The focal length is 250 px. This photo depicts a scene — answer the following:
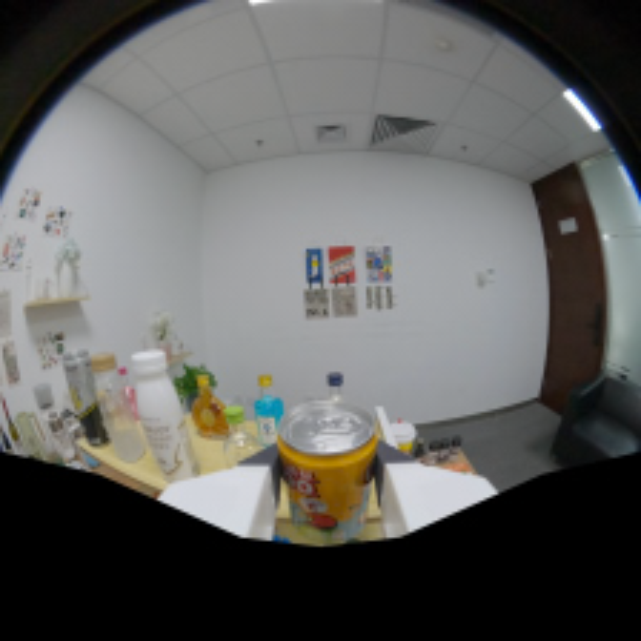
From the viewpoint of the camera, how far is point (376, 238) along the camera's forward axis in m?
1.906

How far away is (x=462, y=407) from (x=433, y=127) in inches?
97.16

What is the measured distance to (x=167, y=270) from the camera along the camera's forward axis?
1.515m

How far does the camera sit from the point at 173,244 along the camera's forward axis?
5.148 feet

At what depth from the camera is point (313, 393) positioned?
2.058 meters

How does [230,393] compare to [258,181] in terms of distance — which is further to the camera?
[230,393]

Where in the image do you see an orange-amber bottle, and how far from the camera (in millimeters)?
(210,416), 310 millimeters

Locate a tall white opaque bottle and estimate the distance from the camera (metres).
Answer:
(155, 404), 0.193 metres

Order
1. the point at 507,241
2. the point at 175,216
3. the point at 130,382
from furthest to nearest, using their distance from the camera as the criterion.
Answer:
the point at 507,241
the point at 175,216
the point at 130,382

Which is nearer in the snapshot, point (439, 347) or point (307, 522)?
point (307, 522)

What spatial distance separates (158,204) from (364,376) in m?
2.083

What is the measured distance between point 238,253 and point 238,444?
2007 mm

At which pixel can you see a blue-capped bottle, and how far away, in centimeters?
(333, 384), 29.3 centimeters

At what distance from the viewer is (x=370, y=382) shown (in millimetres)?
2021

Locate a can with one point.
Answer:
[327, 479]

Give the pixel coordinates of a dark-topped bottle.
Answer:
(81, 399)

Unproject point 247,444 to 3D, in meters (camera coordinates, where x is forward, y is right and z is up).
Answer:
(0.203, -0.067, -0.113)

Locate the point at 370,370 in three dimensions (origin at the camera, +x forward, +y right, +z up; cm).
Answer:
(201.1, 41.1, -39.9)

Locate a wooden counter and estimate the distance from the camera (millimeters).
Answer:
(135, 465), 211 millimeters

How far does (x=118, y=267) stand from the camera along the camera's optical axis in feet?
3.375

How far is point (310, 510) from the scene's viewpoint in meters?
0.101

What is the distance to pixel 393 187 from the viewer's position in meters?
1.847

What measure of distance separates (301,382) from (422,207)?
1.812 meters
